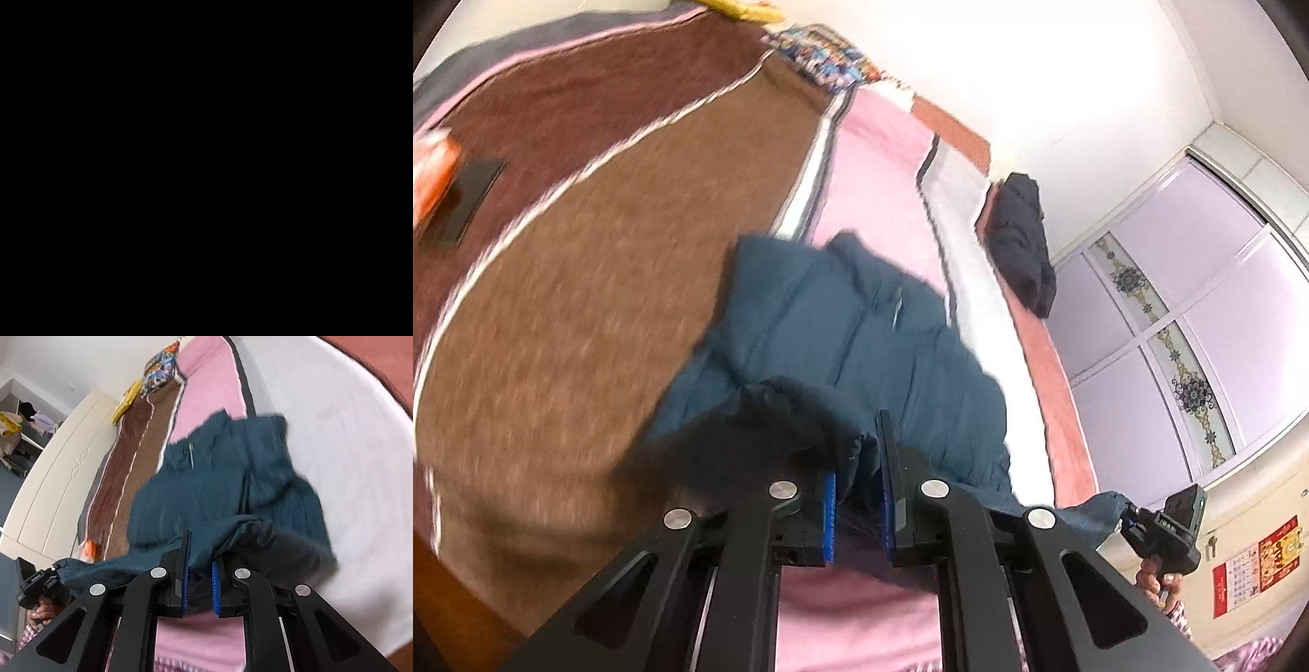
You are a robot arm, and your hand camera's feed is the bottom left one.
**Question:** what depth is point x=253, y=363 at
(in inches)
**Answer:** 22.4 in.

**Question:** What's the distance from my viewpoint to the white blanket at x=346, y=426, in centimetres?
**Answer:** Roughly 26.2 cm from the viewpoint.

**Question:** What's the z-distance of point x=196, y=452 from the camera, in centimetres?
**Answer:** Point x=196, y=452 sits about 53.1 cm away.

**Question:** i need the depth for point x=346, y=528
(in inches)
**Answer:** I'd say 8.8 in.

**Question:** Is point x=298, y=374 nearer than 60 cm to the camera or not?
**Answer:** yes

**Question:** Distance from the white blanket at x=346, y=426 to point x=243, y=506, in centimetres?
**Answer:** About 23.9 cm, straight-line.

